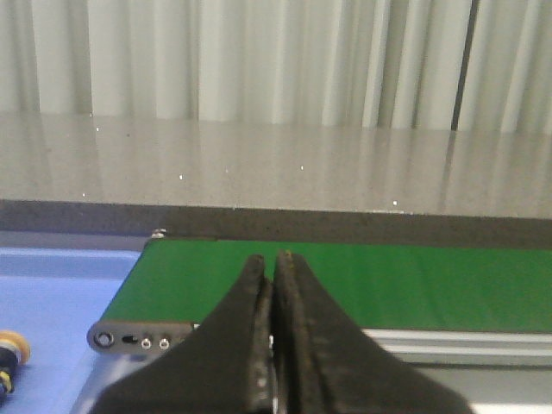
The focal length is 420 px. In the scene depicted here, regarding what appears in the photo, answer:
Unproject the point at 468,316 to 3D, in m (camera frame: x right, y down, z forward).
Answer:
(0.163, 0.109, 0.362)

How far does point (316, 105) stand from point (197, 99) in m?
0.32

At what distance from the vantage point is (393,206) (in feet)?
1.77

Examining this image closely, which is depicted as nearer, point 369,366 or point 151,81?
point 369,366

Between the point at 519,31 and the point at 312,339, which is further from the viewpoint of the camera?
the point at 519,31

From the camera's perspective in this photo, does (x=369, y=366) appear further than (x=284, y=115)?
No

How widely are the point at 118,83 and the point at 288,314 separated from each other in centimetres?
112.9

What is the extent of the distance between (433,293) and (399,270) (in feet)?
0.15

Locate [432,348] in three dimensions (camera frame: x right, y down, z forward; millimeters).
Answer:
(126, 129, 344)

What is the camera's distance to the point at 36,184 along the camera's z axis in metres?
0.57

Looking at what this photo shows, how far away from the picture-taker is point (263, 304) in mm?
94

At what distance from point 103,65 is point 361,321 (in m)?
0.98

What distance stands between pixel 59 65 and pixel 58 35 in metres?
0.07

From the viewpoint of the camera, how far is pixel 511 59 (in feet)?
3.60

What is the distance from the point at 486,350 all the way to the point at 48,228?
49.2cm

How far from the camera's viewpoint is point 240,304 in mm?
86

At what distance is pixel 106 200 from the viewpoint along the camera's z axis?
20.59 inches

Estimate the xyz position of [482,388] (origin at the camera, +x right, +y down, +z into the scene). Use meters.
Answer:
(0.182, 0.178, 0.378)

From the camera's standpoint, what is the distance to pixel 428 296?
0.39 m

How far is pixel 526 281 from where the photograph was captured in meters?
0.42

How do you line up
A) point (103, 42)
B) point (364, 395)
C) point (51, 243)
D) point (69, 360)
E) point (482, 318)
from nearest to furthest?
point (364, 395) → point (482, 318) → point (69, 360) → point (51, 243) → point (103, 42)

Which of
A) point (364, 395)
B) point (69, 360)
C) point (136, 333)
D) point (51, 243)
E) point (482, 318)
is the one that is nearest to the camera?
point (364, 395)

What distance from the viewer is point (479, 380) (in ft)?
1.27
